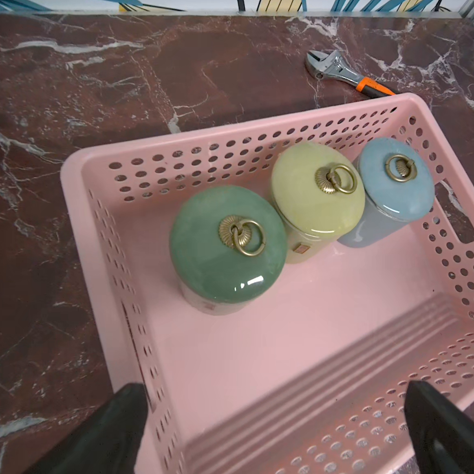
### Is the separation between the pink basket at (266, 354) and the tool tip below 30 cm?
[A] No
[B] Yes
[B] Yes

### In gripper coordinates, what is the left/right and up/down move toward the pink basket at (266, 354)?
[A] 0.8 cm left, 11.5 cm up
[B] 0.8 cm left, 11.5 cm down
[B] 0.8 cm left, 11.5 cm down

